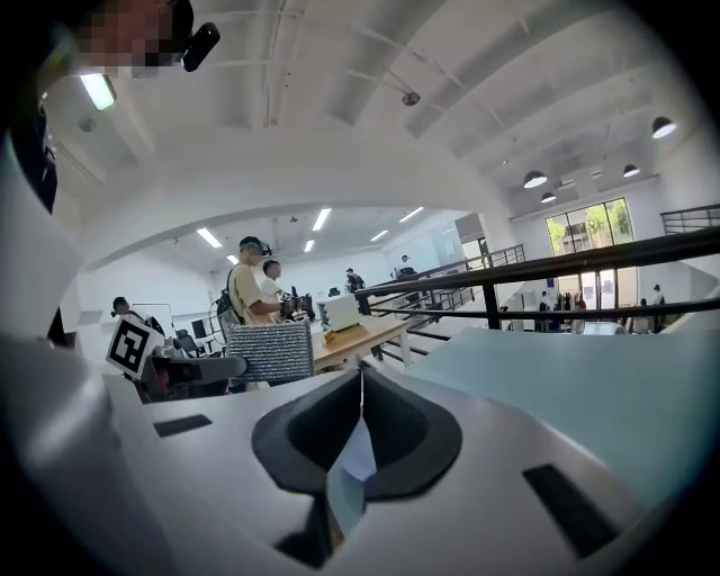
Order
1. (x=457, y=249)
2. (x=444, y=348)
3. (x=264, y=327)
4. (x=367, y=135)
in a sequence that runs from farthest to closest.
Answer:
(x=457, y=249) > (x=367, y=135) > (x=444, y=348) > (x=264, y=327)

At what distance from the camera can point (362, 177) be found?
2277mm

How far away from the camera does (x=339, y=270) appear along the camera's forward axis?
6.37 metres

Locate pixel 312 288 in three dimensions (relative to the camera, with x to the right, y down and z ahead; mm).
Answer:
(-1737, 33, 5877)

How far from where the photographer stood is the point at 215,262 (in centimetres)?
493.9

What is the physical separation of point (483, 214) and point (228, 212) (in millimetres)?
6005

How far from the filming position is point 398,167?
2.65 metres

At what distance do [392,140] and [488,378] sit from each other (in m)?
3.85

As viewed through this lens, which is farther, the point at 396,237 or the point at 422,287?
the point at 396,237

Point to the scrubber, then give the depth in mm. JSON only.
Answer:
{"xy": [271, 352], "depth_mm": 218}

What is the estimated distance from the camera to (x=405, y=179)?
268.8 cm

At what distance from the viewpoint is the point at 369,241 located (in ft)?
21.16

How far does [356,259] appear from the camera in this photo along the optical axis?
6.29m

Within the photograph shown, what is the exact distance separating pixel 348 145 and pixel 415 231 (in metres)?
4.44

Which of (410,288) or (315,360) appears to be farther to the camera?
(410,288)

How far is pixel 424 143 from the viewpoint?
121.32 inches

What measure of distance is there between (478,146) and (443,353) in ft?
17.36

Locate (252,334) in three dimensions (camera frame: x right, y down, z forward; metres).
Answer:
(-0.158, 0.069, 0.219)
